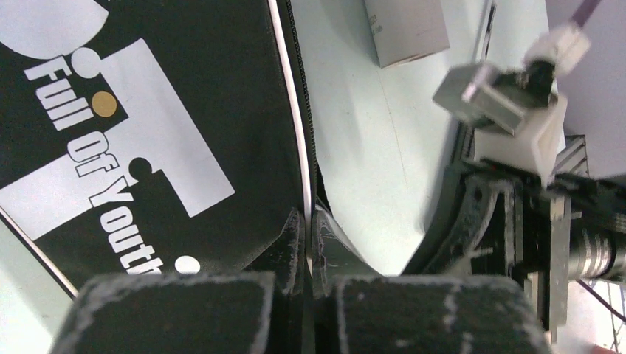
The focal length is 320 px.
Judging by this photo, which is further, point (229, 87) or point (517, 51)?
point (517, 51)

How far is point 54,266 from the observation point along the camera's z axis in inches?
7.33

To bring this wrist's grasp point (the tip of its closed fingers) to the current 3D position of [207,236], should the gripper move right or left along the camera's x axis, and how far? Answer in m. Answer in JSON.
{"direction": "left", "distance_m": 0.069}

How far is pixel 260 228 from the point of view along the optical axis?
0.715ft

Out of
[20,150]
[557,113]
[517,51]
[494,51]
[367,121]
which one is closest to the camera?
[557,113]

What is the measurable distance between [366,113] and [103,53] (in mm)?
218

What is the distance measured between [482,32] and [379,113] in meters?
0.23

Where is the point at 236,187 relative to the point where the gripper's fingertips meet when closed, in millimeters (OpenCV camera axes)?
(-50, -11, 63)

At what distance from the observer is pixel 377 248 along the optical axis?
1.065 feet

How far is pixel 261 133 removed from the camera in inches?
8.40

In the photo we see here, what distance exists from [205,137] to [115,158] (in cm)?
5.5

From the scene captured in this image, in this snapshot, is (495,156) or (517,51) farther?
(517,51)

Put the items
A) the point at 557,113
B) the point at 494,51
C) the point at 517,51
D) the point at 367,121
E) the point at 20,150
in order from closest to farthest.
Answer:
the point at 557,113 → the point at 20,150 → the point at 367,121 → the point at 494,51 → the point at 517,51

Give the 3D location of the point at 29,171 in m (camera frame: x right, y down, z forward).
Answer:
(-0.164, -0.004, 0.180)

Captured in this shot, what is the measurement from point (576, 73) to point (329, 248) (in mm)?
733

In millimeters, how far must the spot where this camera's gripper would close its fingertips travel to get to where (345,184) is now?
155

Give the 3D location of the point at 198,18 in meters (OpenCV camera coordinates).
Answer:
(-0.074, -0.102, 0.200)

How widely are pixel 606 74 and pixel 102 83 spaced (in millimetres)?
760

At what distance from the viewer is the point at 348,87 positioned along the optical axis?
0.30 meters

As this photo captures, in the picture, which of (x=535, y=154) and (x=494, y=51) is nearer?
(x=535, y=154)

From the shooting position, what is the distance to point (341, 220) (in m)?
0.30

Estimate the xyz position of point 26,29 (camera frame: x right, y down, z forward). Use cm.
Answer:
(-15.9, -8.1, 17.3)

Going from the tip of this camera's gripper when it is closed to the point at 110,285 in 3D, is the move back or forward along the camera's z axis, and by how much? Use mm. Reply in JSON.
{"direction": "back", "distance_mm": 116}

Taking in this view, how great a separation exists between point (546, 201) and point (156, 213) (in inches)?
8.52

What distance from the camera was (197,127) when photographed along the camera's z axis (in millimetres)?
205

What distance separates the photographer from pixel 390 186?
0.33 metres

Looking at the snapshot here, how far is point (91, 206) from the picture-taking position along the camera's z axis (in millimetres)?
191
